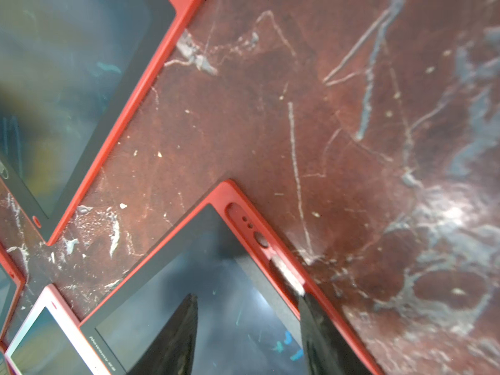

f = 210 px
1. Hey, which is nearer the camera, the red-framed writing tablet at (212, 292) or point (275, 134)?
point (275, 134)
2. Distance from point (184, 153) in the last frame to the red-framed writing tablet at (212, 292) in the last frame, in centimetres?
7.4 centimetres
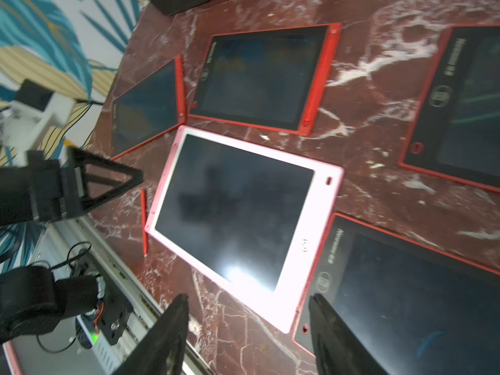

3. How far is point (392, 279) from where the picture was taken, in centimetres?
20.7 centimetres
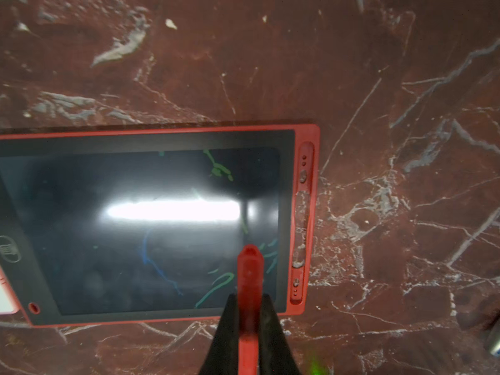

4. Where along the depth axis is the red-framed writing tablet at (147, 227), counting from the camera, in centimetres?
14.4 centimetres
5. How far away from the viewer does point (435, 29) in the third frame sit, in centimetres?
11.4 centimetres
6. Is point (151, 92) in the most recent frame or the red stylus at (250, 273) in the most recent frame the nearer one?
the red stylus at (250, 273) in the most recent frame
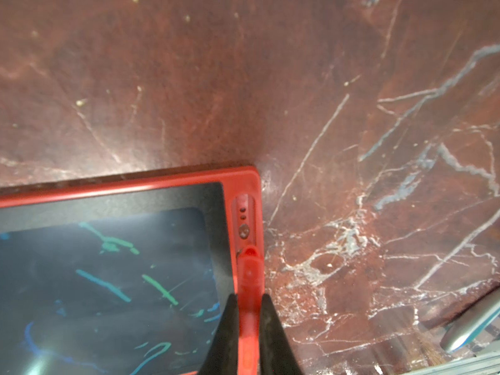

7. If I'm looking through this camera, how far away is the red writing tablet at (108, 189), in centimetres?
7.5 centimetres
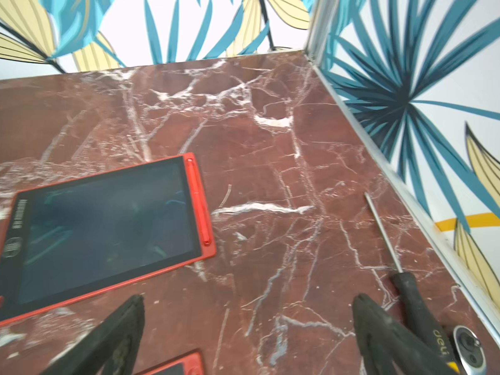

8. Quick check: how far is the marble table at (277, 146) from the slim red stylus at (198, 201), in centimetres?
14.4 centimetres
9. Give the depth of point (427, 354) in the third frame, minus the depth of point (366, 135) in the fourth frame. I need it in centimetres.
12.3 centimetres
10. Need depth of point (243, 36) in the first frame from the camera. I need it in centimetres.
8.1 centimetres
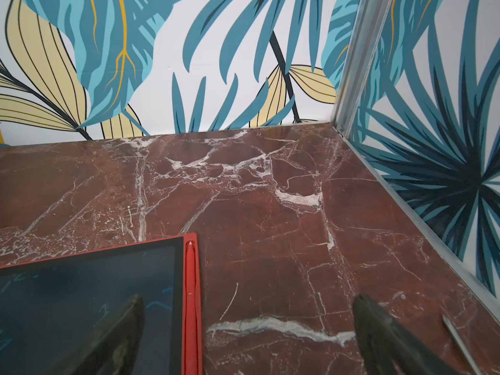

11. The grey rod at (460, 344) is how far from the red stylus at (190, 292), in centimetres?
23.2 centimetres
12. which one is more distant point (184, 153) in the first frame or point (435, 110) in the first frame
point (184, 153) in the first frame
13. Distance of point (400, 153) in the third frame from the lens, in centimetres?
13.7 centimetres
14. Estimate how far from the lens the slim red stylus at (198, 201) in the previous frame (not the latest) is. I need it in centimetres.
26.9 centimetres
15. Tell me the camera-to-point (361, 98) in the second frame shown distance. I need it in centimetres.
24.8 centimetres
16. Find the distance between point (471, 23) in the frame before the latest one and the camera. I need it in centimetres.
23.7 centimetres
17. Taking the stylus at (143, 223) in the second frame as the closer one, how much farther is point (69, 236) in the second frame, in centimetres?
11.1 centimetres
